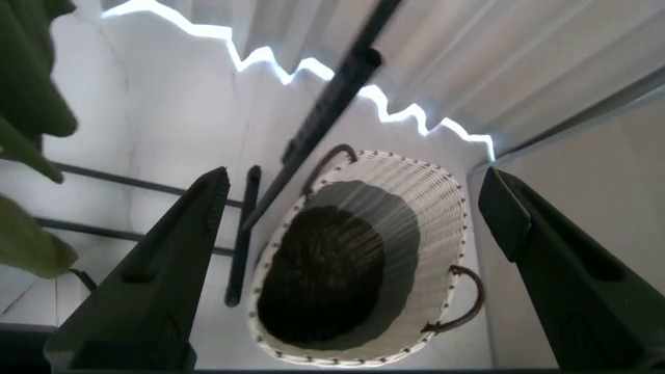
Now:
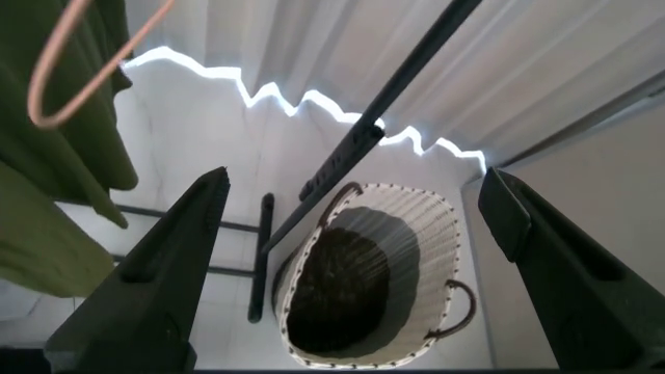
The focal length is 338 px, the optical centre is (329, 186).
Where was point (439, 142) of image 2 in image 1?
[444, 123]
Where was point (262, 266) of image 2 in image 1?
[243, 245]
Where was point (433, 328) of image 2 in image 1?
[432, 321]
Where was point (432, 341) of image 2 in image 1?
[430, 335]
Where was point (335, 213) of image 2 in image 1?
[322, 181]
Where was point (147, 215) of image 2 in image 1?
[112, 181]
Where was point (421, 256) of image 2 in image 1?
[421, 239]
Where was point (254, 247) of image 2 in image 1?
[235, 224]
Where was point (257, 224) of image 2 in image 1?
[240, 199]
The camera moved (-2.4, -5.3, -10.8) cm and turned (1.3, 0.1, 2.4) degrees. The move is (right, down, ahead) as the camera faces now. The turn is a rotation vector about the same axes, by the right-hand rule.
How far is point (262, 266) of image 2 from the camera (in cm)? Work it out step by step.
Match in image 1: (243, 245)
Lens distortion: small
Without the rotation = (243, 245) rotated by (-1.3, -0.1, -2.4) degrees = (245, 257)
Disparity in x = 245 - 262 = -17 px
Pixels from centre = 245 - 329 = -84 px
Depth = (focal length * move right - pixels from centre * move ahead) / disparity = (338 * (-2.4) - (-84) * (-10.8)) / (-17) = (-811.2 - 907.2) / (-17) = -1718.4 / (-17) = 101.1 cm
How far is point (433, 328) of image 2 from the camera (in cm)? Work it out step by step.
Match in image 1: (432, 321)
Lens distortion: small
Without the rotation = (432, 321) rotated by (-1.3, -0.1, -2.4) degrees = (438, 325)
Disparity in x = 438 - 433 = 5 px, too small to triangulate
Depth: about 69.6 cm
